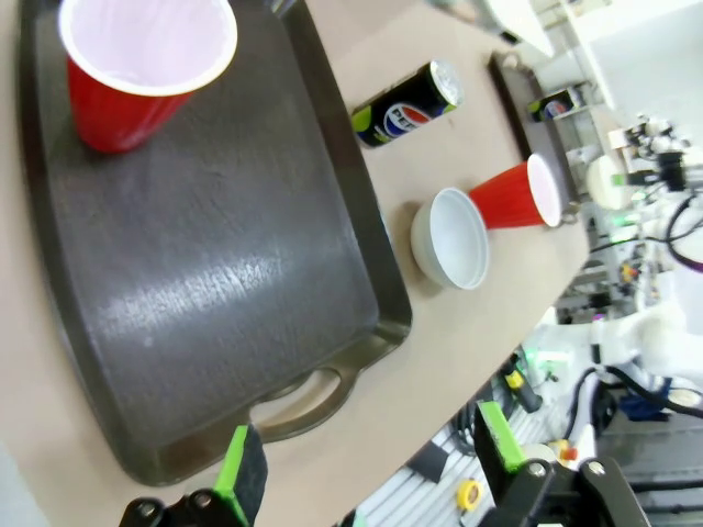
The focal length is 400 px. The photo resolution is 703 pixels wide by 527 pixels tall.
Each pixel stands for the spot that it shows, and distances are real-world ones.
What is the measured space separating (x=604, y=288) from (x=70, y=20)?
3.102m

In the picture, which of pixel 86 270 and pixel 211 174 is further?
pixel 211 174

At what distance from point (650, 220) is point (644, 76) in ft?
8.343

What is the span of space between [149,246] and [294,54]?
0.242m

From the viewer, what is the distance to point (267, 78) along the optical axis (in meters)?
0.339

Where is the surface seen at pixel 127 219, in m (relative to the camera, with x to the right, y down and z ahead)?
(-0.148, -0.037, 0.246)

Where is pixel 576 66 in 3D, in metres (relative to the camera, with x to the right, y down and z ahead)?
(2.780, -2.453, 3.736)

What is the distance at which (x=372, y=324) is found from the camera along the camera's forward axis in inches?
15.25

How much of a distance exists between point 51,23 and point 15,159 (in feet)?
0.382

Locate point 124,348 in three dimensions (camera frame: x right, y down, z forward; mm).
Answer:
(-145, 51, 235)

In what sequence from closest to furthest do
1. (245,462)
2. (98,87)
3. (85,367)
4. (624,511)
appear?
(624,511) → (245,462) → (98,87) → (85,367)

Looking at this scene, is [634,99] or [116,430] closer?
[116,430]

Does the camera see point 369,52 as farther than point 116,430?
Yes

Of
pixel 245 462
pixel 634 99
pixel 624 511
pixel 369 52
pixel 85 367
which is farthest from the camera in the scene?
pixel 634 99

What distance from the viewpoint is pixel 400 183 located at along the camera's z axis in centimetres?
45.3

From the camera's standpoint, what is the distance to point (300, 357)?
33.2 cm

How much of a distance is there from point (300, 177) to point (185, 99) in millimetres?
174

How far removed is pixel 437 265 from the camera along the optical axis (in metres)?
0.404

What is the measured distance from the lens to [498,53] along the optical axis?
28.13 inches

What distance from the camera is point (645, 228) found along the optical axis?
7.339 feet

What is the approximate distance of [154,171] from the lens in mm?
263

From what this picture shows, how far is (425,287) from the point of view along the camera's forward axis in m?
0.454

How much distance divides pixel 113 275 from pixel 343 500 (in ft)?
0.935
